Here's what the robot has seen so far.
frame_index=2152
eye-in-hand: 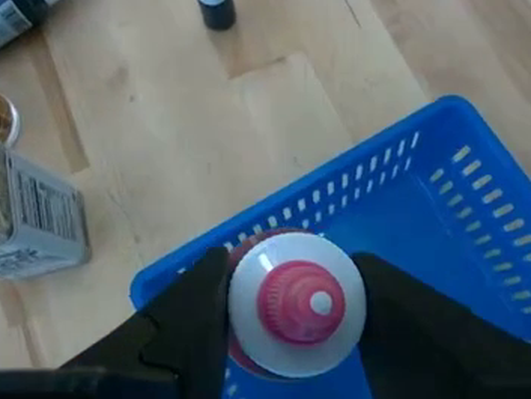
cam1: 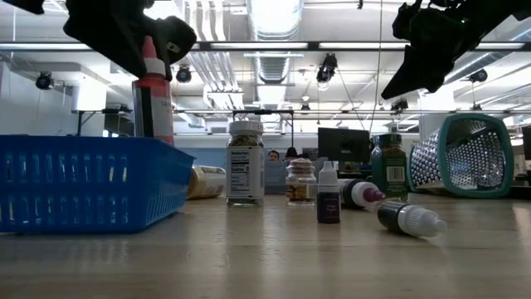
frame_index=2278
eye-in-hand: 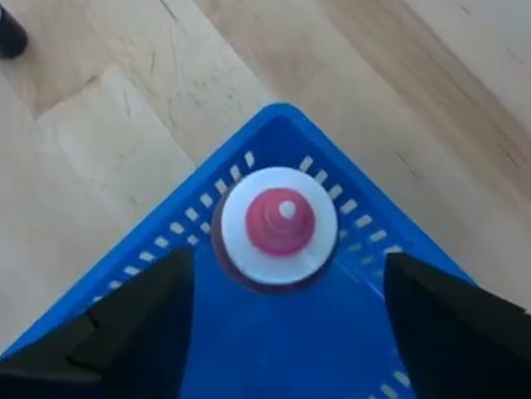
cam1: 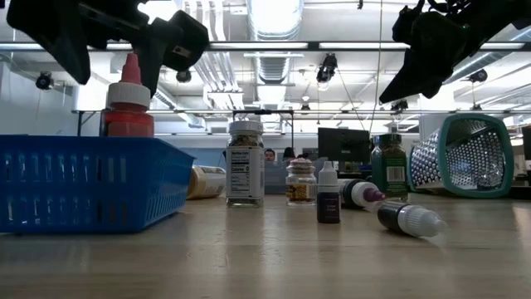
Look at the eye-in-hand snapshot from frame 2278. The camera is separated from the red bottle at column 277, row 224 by 10.5cm.
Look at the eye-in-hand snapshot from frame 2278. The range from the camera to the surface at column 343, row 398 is 19.8cm.
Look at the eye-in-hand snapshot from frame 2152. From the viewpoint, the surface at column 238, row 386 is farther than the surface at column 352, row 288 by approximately 13.2cm.
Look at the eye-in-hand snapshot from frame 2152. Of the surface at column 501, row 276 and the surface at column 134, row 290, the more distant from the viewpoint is the surface at column 501, row 276.
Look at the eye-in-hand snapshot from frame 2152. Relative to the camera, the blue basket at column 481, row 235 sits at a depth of 22.4cm.
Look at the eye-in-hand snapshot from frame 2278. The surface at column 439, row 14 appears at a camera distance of 22.6cm.
